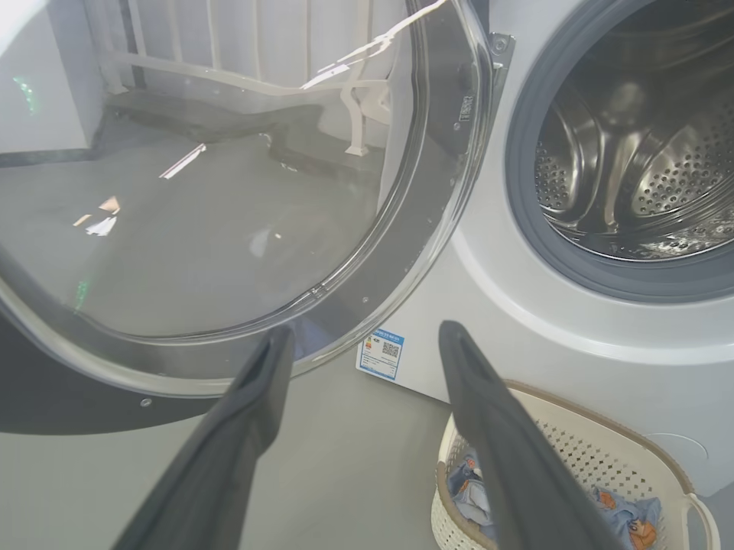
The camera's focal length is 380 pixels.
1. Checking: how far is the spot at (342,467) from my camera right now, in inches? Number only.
21
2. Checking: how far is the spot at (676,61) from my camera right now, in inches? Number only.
21
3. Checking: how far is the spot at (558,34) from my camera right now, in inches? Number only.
13
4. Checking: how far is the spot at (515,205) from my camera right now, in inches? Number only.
17
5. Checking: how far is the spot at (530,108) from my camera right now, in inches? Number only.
14
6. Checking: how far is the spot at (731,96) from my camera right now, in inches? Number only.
22
